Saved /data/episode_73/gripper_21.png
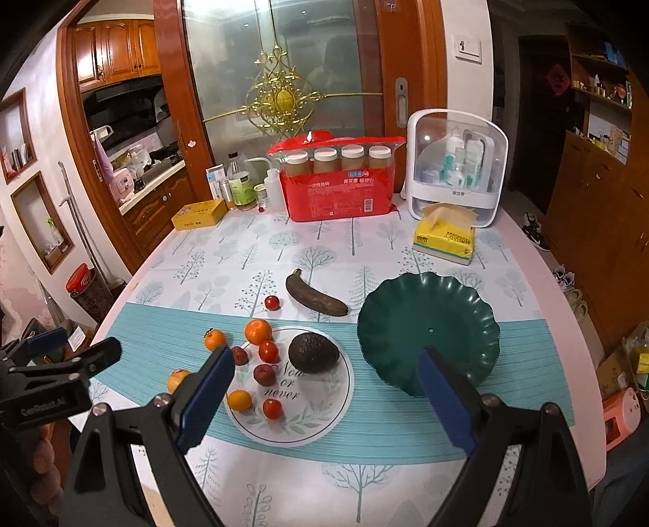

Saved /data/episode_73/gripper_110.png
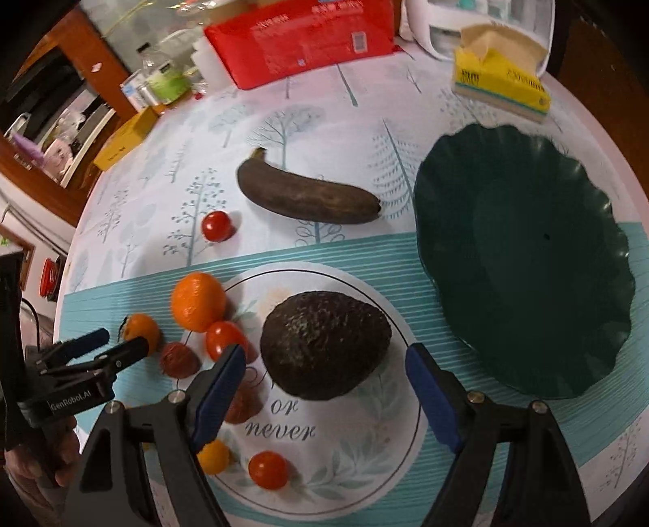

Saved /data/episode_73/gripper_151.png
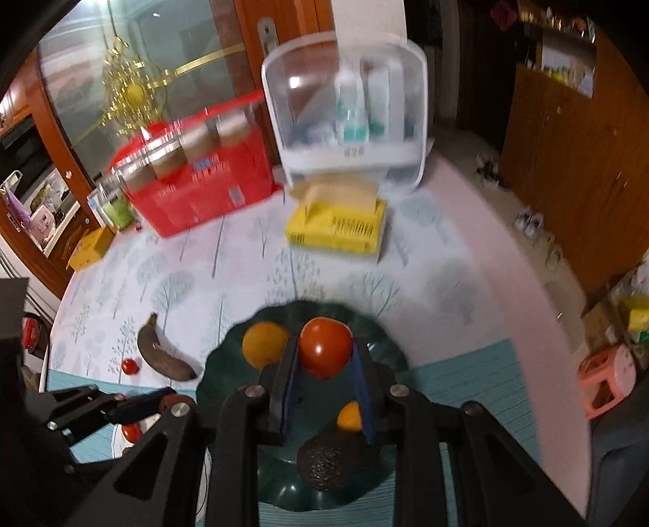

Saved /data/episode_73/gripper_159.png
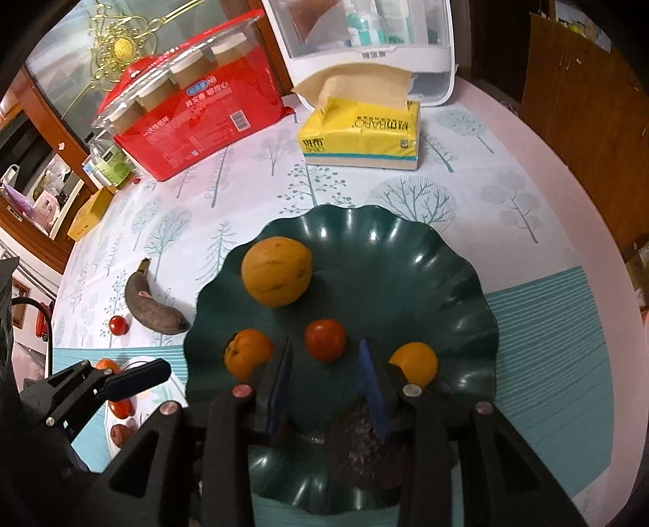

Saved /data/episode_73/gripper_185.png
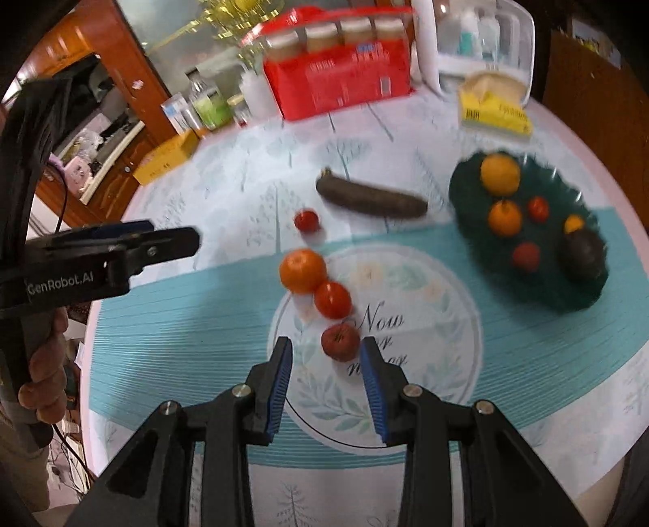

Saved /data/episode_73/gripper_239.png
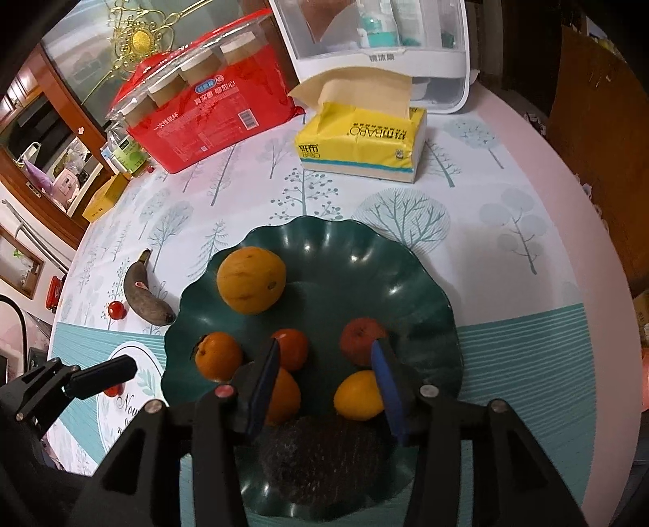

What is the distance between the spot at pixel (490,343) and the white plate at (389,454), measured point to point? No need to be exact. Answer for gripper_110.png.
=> Roughly 9 centimeters.
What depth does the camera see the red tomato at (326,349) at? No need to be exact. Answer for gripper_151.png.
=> Estimated at 10 centimeters.
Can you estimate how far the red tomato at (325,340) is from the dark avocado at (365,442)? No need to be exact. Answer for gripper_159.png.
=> I'd say 7 centimeters.
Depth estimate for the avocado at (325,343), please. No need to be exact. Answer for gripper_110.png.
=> Depth: 11 centimeters.
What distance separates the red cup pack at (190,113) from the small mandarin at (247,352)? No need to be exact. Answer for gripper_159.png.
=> I get 36 centimeters.
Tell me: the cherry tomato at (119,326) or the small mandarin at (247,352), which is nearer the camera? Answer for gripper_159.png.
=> Pretty sure it's the small mandarin.
